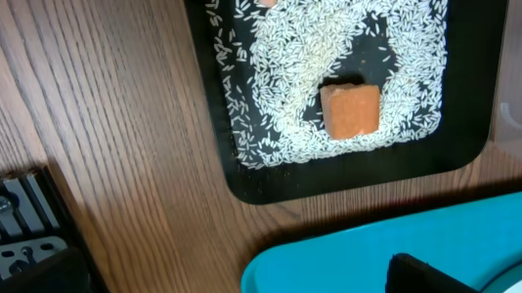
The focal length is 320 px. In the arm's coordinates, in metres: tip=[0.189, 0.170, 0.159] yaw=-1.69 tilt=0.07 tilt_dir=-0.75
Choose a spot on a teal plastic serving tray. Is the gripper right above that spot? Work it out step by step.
Teal plastic serving tray: at (313, 280)
Spot straight below the gripper: (228, 114)
Offset right in the picture ~ 0.086 m
Offset up in the picture ~ -0.177 m
Picture right, in the arm's axes = (cos(yaw), sin(yaw)) = (cos(-1.69), sin(-1.69)) = (-0.119, -0.993)
Picture up, in the arm's axes = (-sin(yaw), cos(yaw)) = (0.993, -0.119)
Move = offset right * picture right + offset up * picture up = 0.086 * (-0.119, -0.993) + (-0.177) * (0.993, -0.119) = (-0.186, -0.064) m
Goal = tip + move = (0.189, 0.170) + (-0.186, -0.064) = (0.003, 0.106) m
Distance to move = sqrt((-0.186)**2 + (-0.064)**2) = 0.197 m
Lined up (within 0.02 m)? 0.197 >= 0.02, so no
